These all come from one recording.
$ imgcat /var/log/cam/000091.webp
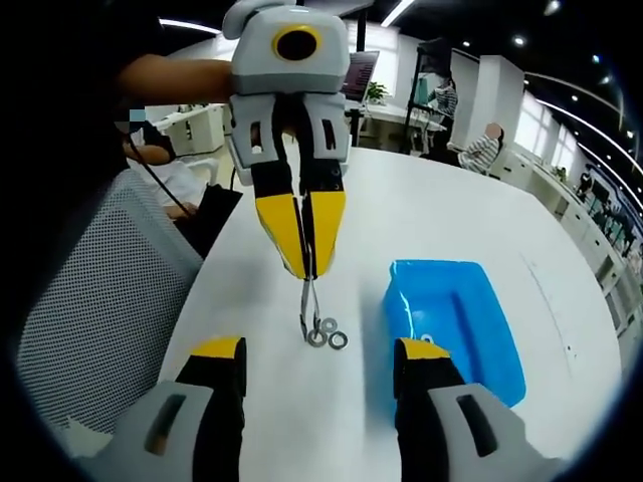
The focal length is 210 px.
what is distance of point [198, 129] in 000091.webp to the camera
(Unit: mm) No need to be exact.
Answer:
2470mm
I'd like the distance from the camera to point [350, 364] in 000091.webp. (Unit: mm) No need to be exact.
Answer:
173mm
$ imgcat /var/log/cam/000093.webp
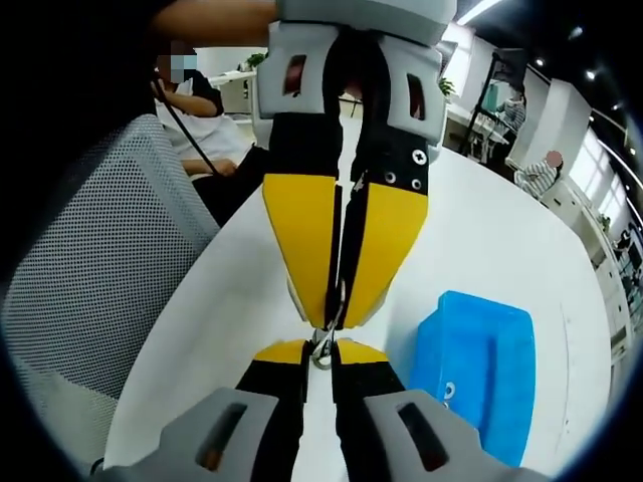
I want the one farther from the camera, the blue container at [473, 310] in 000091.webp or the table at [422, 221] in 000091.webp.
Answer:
the table
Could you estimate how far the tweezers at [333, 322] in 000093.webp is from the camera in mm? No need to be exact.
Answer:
66mm
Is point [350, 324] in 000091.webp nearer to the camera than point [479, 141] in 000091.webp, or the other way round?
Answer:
point [350, 324] in 000091.webp
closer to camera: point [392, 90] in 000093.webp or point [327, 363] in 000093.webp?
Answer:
point [392, 90] in 000093.webp
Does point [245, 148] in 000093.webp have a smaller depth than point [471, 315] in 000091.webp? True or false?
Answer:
false
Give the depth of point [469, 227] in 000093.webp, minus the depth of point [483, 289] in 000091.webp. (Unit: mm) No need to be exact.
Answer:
90mm
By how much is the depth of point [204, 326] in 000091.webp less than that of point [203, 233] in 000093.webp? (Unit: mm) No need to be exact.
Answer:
29mm
